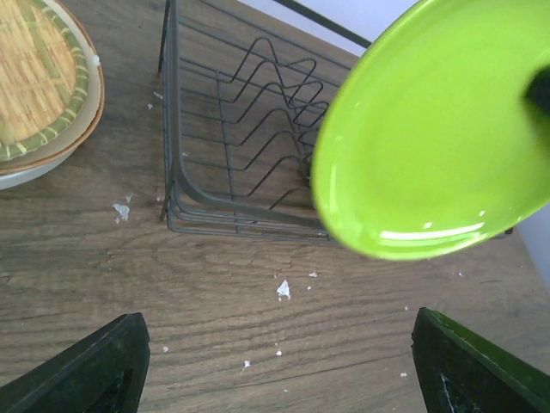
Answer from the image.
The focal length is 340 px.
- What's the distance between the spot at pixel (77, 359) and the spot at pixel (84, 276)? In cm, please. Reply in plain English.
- From the spot at pixel (77, 359) to the spot at pixel (84, 276) it is 20.5 centimetres.
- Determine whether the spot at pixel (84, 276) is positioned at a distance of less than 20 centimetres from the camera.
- No
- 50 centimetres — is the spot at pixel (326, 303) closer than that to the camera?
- Yes
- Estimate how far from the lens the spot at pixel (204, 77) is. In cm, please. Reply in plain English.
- The spot at pixel (204, 77) sits 40.0 centimetres from the camera.
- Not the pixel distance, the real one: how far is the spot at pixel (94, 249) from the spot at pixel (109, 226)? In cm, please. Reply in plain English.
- Straight-line distance, the spot at pixel (94, 249) to the spot at pixel (109, 226): 2.2 centimetres.
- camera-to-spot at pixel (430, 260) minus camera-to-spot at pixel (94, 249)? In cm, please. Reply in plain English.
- Relative to the camera, the spot at pixel (430, 260) is deeper than the spot at pixel (94, 249) by 22.8 centimetres.
